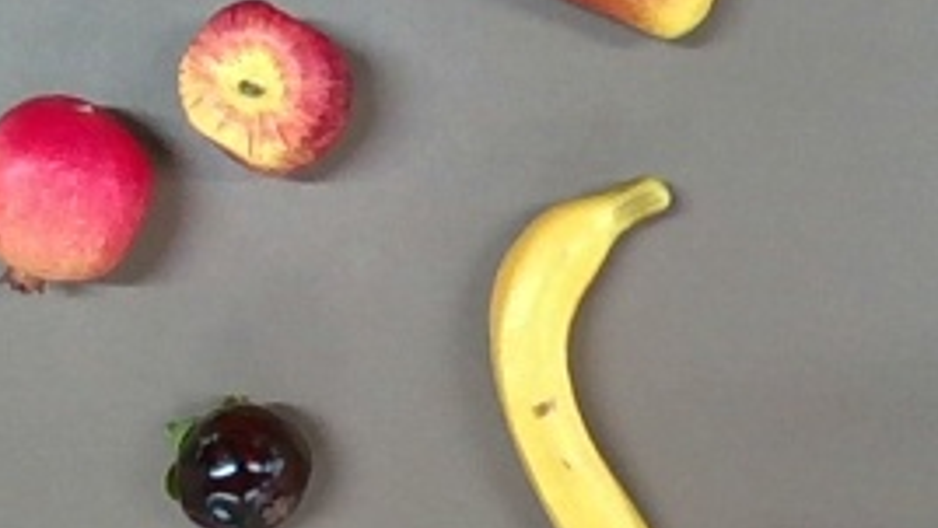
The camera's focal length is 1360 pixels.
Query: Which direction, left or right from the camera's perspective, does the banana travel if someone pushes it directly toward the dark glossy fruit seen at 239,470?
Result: Left.
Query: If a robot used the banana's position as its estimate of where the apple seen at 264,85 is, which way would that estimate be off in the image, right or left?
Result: Right.
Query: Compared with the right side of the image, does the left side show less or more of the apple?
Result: More.
